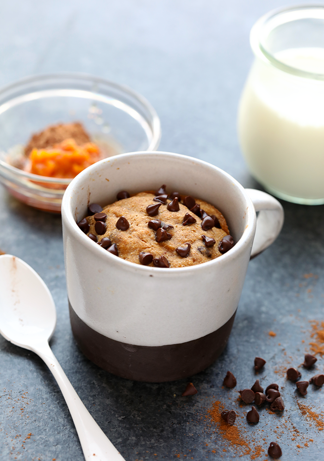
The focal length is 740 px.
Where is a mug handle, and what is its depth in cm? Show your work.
Location: (265, 220)
Edges: (263, 251), (265, 192)
Span in the image = sqrt((265 - 263)^2 + (251 - 192)^2) = 59 px
True span ≈ 2.9 cm
Distance from the camera = focal length * true span / span in the image = 740 * 2.9 / 59 = 36.4 cm
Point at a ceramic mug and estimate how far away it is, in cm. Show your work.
Location: (158, 296)
Edges: (122, 376), (198, 161)
Span in the image = sqrt((198 - 122)^2 + (376 - 161)^2) = 228 px
True span ≈ 9.7 cm
Distance from the camera = focal length * true span / span in the image = 740 * 9.7 / 228 = 31.5 cm
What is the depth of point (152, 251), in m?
0.31
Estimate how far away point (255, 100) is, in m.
0.41
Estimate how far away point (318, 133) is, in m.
0.39
